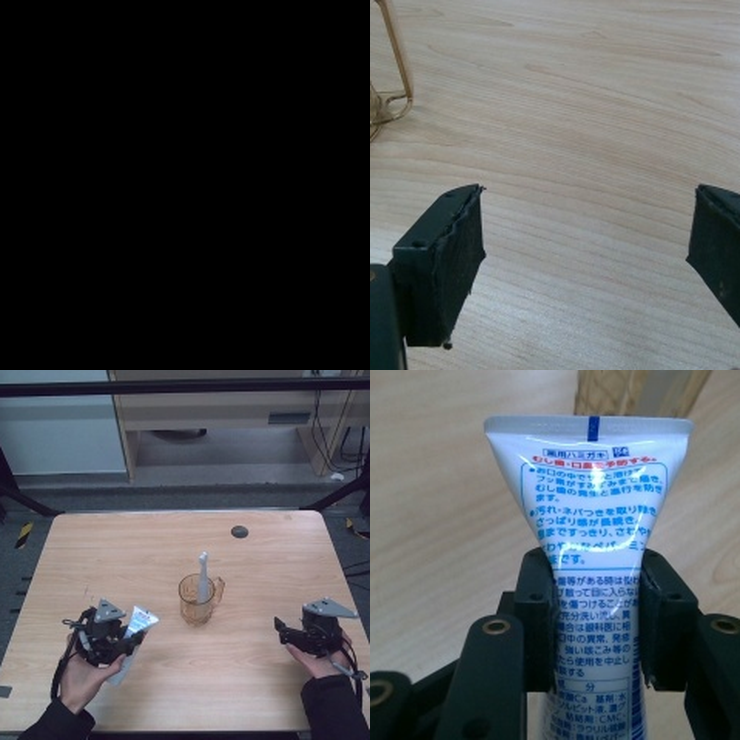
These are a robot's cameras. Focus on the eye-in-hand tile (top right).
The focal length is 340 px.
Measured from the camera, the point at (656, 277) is 16.1 centimeters away.
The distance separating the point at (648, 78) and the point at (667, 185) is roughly 9.7 centimeters.
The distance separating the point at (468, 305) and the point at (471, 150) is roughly 9.8 centimeters.
